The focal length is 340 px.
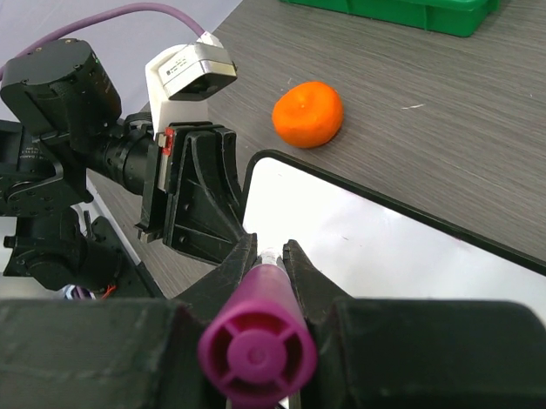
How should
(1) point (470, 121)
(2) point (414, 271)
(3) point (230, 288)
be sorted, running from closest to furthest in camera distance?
1. (3) point (230, 288)
2. (2) point (414, 271)
3. (1) point (470, 121)

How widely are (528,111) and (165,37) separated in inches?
22.83

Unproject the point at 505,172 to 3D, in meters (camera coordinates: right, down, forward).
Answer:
(0.223, -0.030, 0.322)

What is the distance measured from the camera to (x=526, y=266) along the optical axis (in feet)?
0.534

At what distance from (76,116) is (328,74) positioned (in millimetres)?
331

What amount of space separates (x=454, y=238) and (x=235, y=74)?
0.606 ft

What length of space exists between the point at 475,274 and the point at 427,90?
0.928 feet

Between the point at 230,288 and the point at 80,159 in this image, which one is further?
the point at 80,159

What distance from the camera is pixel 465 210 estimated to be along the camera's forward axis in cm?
32.3

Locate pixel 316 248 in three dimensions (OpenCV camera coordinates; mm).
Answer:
(30, 31, 239)

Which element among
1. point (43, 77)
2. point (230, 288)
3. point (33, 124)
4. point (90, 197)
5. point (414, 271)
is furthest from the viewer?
point (90, 197)

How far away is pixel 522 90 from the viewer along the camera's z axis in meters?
0.347

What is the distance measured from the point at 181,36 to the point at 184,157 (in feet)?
1.622

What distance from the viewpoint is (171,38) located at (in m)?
0.632

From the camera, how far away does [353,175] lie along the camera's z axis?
15.36 inches

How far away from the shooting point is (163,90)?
9.55 inches

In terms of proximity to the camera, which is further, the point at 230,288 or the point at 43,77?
the point at 43,77

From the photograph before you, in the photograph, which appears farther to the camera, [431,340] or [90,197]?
[90,197]

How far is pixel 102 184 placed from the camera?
0.584 meters

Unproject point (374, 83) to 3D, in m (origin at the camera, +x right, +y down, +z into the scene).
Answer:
(0.129, -0.153, 0.429)

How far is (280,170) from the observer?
0.803ft

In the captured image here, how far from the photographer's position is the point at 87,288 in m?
0.444

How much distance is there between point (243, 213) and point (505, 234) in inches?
9.23
